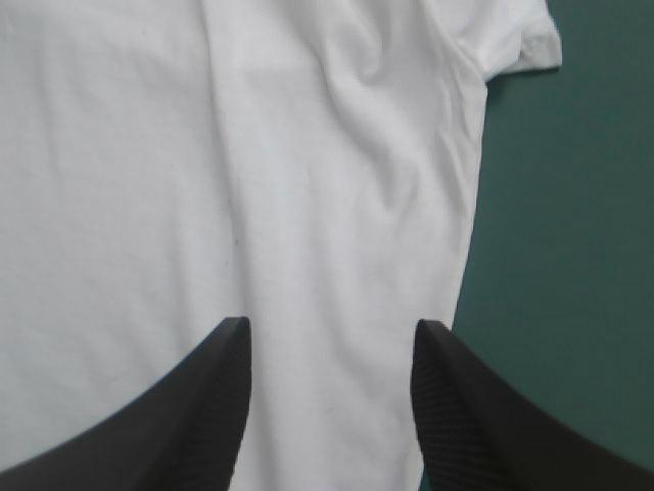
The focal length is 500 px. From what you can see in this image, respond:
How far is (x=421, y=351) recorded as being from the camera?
110mm

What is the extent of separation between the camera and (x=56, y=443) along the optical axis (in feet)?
0.94

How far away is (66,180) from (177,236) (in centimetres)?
9.1

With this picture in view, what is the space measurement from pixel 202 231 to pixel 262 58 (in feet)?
0.41

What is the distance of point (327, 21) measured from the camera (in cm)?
34.1

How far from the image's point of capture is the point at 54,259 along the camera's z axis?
0.32 metres

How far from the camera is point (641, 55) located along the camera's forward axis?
30.7cm

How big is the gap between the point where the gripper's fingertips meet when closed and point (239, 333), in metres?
0.03

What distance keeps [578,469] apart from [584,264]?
0.791ft

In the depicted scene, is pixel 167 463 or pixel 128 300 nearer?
pixel 167 463

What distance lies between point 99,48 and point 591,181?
1.090 feet

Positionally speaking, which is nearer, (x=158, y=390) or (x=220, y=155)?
(x=158, y=390)

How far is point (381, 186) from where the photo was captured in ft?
0.98

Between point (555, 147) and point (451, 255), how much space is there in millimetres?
93

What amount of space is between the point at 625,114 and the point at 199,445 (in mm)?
309

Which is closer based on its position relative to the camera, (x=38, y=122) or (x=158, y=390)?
(x=158, y=390)

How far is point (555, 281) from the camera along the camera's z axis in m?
0.28

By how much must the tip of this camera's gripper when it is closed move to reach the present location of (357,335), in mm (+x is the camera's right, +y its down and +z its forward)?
(16, 30, 154)

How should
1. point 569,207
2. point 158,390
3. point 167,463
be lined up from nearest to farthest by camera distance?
1. point 167,463
2. point 158,390
3. point 569,207

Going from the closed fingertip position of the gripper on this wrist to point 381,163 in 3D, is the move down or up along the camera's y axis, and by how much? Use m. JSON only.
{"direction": "up", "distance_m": 0.068}

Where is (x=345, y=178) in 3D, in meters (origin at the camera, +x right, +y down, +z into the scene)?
(0.012, -0.026, 0.306)

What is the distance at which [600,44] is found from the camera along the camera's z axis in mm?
313

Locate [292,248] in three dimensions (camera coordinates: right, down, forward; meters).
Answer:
(-0.019, 0.015, 0.294)

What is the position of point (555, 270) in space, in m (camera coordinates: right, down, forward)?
(0.127, 0.027, 0.281)

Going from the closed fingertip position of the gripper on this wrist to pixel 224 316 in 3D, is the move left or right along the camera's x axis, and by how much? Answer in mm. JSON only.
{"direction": "left", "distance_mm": 59}

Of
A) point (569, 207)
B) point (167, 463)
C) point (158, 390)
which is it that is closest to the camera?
point (167, 463)

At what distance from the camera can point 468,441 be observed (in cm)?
8.1
